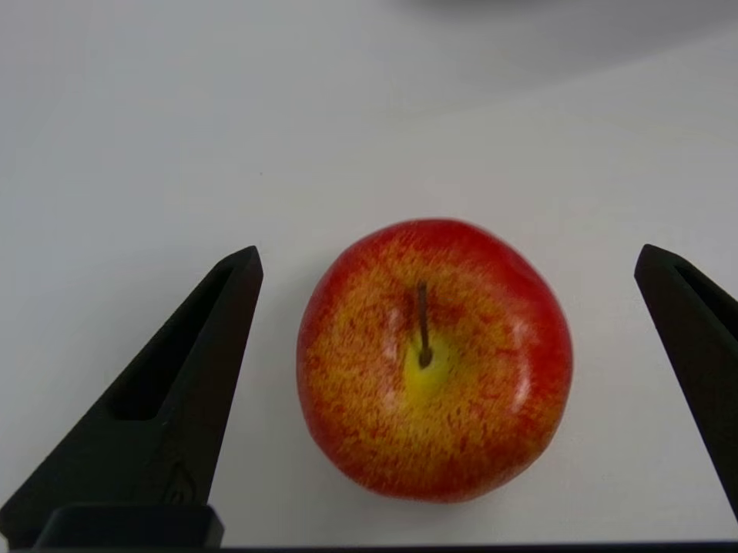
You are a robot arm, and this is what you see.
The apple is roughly 7.1cm across.
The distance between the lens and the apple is 12.6cm.
